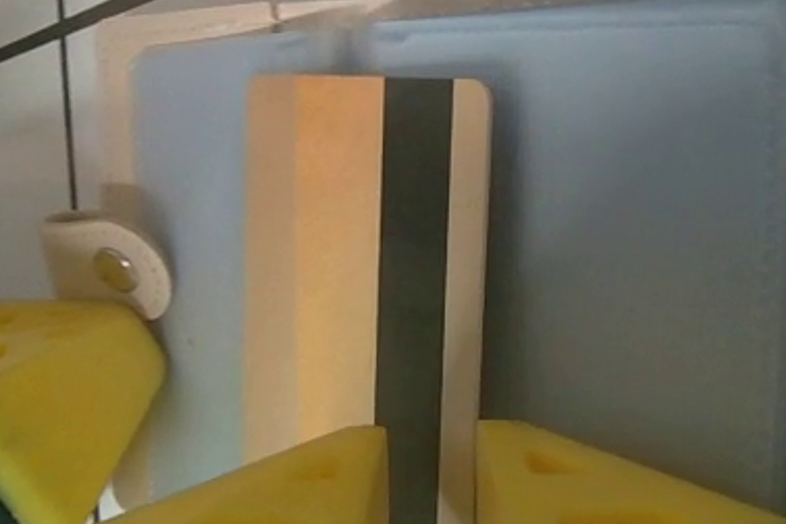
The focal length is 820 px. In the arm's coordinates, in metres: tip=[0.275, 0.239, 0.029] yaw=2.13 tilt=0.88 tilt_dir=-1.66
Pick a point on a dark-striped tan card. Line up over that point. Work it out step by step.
Dark-striped tan card: pixel (367, 169)
Spot straight below the gripper: (437, 464)
Gap right in the picture ~ -0.009 m
Gap up in the picture ~ 0.034 m
Picture right, in the arm's axes = (cos(yaw), sin(yaw)) = (cos(2.13), sin(2.13)) = (-0.531, 0.848)
Picture up, in the arm's axes = (-sin(yaw), cos(yaw)) = (-0.848, -0.531)
Move = gap right * picture right + gap up * picture up = -0.009 * (-0.531, 0.848) + 0.034 * (-0.848, -0.531) = (-0.024, -0.026) m
New position = tip + move = (0.275, 0.239) + (-0.024, -0.026) = (0.251, 0.213) m
Length of the move = sqrt((-0.024)**2 + (-0.026)**2) = 0.035 m
Lined up already (within 0.02 m)? 0.035 >= 0.02, so no
